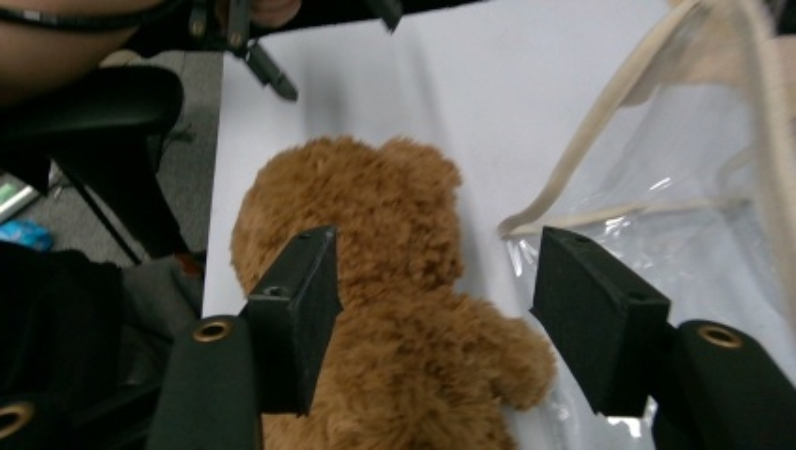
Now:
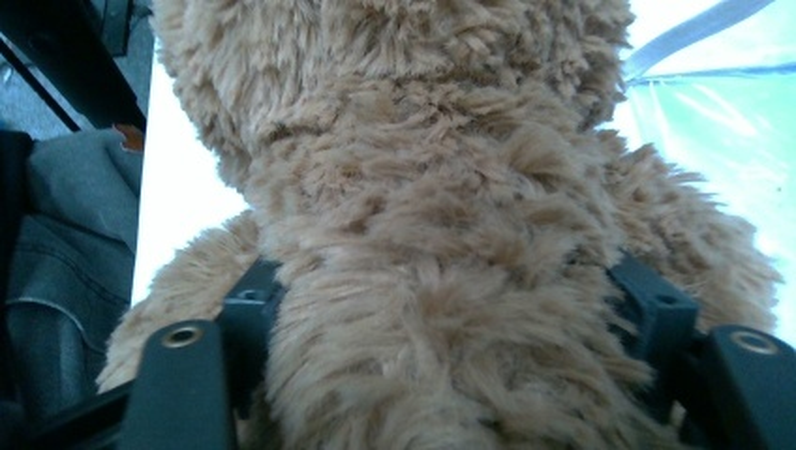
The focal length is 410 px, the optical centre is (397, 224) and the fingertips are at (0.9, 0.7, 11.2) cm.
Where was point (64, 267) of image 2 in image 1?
[148, 360]
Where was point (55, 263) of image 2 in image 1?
[143, 357]
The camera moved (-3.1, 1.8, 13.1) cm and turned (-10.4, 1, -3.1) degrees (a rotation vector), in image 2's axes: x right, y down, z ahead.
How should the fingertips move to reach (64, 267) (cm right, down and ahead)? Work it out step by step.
Match in image 1: (148, 360)
Lens distortion: small
With the camera's turn undone = (148, 360) rotated by (10.4, -1, 3.1) degrees = (143, 269)
Parallax in x = 143 − 64 = 79 px
Pixels from centre = 143 − 397 = -254 px
Depth = (focal length × move right − pixels from centre × move ahead) ÷ parallax = (410 × (-3.1) − (-254) × 13.1) ÷ 79 = (-1271 − (-3327.4)) ÷ 79 = 2056.4 ÷ 79 = 26.0 cm
Right of the camera ≈ -21.4 cm
Down from the camera ≈ 2.8 cm
From the fingertips = (right, down, depth) − fingertips = (-21.4, 2.8, 26.0) − (0.9, 0.7, 11.2) = (-22.3, 2.1, 14.8) cm
Between the fingers? no
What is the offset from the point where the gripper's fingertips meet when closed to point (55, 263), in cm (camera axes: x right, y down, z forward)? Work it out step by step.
Match in image 1: (143, 357)
Lens distortion: small
With the camera's turn undone = (143, 357) rotated by (10.4, -1, 3.1) degrees = (138, 266)
Parallax in x = 138 − 55 = 83 px
Pixels from centre = 138 − 397 = -259 px
Depth = (focal length × move right − pixels from centre × move ahead) ÷ parallax = (410 × (-3.1) − (-259) × 13.1) ÷ 83 = (-1271 − (-3392.9)) ÷ 83 = 2121.9 ÷ 83 = 25.6 cm
Right of the camera ≈ -21.7 cm
Down from the camera ≈ 2.5 cm
From the fingertips = (right, down, depth) − fingertips = (-21.7, 2.5, 25.6) − (0.9, 0.7, 11.2) = (-22.6, 1.8, 14.4) cm
Between the fingers? no
